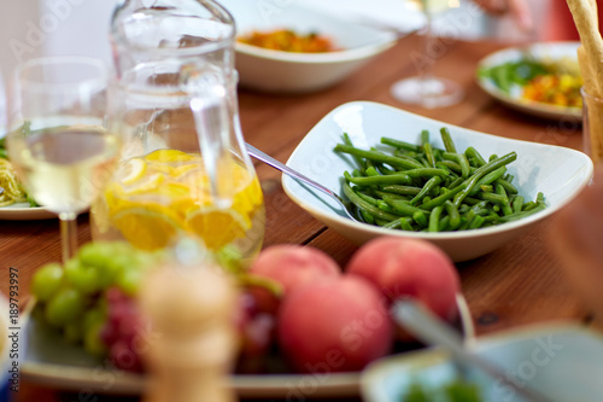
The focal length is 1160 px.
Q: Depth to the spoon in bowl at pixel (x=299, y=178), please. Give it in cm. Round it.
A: 96 cm
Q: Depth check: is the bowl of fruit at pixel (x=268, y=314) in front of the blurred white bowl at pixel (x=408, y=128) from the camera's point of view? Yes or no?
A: yes
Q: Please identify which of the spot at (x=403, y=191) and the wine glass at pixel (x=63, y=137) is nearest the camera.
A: the wine glass at pixel (x=63, y=137)
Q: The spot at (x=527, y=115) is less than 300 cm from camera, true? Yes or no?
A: yes
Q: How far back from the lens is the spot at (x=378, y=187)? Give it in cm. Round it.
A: 98 cm
